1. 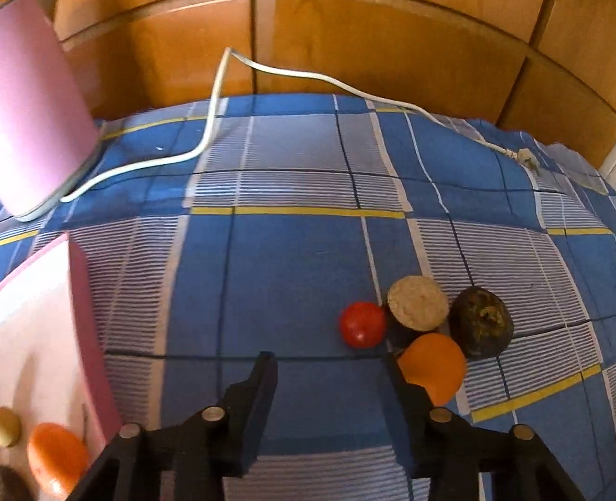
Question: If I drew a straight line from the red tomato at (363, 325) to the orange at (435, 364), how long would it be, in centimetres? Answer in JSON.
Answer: {"result_cm": 4.3}

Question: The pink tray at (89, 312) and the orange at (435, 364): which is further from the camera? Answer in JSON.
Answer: {"result": "pink tray"}

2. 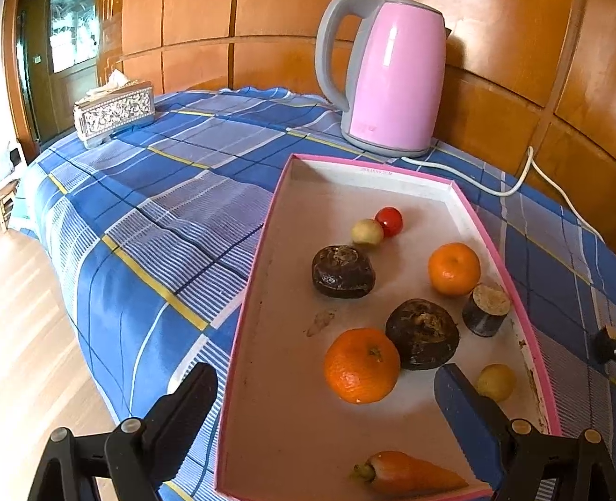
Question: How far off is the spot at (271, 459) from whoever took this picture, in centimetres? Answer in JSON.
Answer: {"result_cm": 11.6}

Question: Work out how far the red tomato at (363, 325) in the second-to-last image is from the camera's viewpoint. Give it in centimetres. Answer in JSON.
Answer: {"result_cm": 14.3}

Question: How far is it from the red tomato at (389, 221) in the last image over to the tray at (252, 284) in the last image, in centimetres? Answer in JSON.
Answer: {"result_cm": 13.3}

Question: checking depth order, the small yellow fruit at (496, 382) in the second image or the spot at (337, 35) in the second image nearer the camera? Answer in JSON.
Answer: {"result": "small yellow fruit at (496, 382) in the second image"}

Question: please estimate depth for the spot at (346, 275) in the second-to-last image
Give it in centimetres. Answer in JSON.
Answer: {"result_cm": 18.4}

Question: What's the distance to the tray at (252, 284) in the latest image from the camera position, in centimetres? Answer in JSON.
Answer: {"result_cm": 16.8}

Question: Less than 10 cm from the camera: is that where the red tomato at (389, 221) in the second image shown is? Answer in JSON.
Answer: {"result": false}

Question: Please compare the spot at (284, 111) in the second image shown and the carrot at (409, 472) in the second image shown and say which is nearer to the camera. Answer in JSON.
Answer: {"result": "carrot at (409, 472) in the second image shown"}

